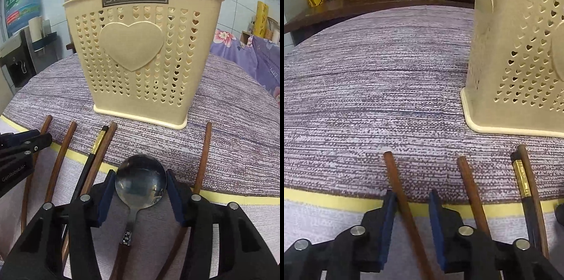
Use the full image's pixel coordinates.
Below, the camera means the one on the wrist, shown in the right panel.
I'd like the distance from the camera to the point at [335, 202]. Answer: About 122 millimetres.
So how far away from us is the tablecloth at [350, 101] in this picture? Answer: 185 millimetres, roughly.
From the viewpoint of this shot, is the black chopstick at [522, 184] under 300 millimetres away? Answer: yes
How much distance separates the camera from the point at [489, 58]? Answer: 113 millimetres, roughly.
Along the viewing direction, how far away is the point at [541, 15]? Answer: Its depth is about 75 millimetres.
